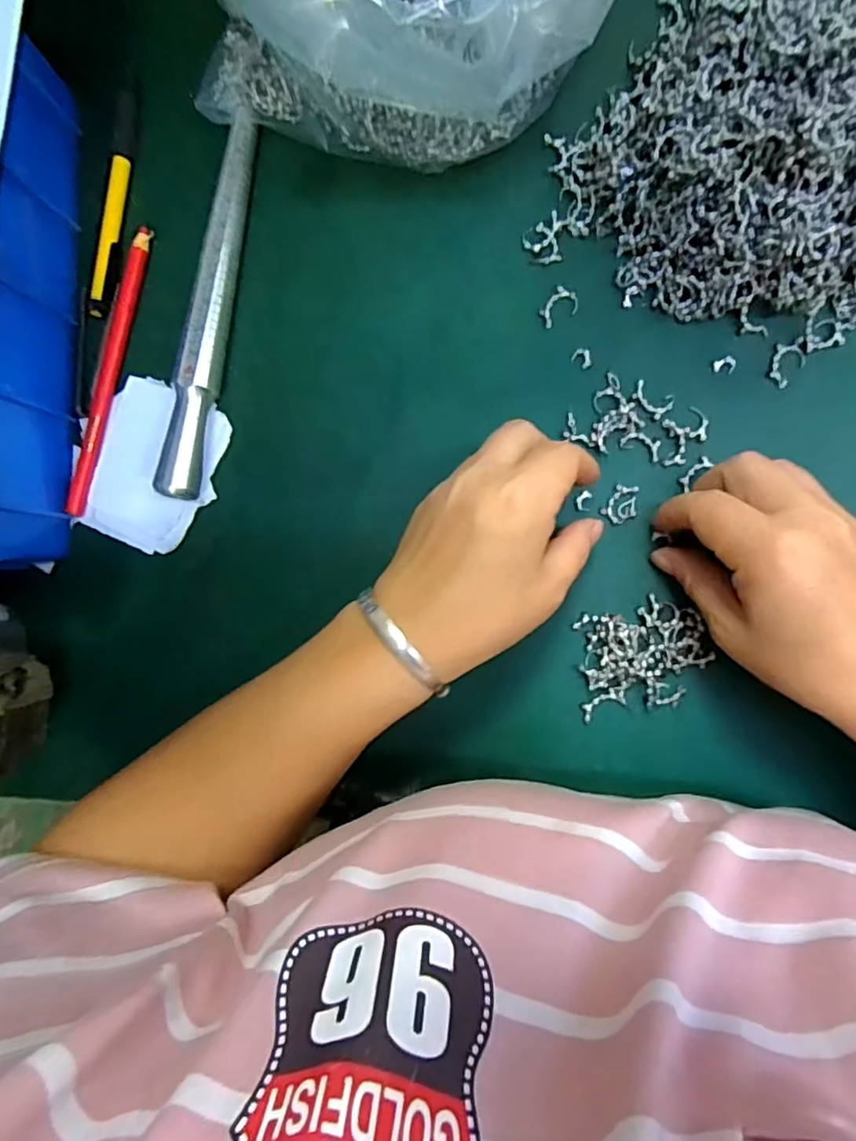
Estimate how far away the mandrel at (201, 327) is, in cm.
31.7
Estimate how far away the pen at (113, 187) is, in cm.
33.5
